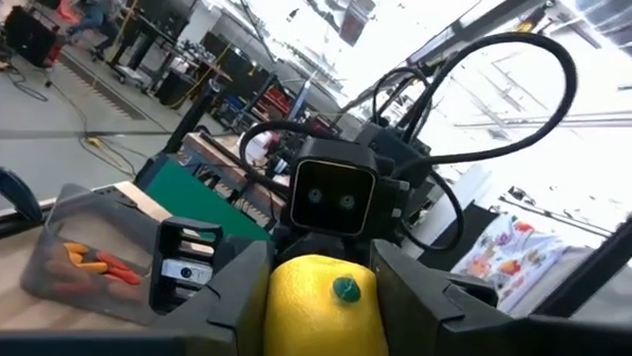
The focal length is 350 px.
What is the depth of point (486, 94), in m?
4.10
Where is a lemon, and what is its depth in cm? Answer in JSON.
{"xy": [326, 321], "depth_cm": 8.2}
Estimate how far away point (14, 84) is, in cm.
290.4
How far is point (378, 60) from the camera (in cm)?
460.5
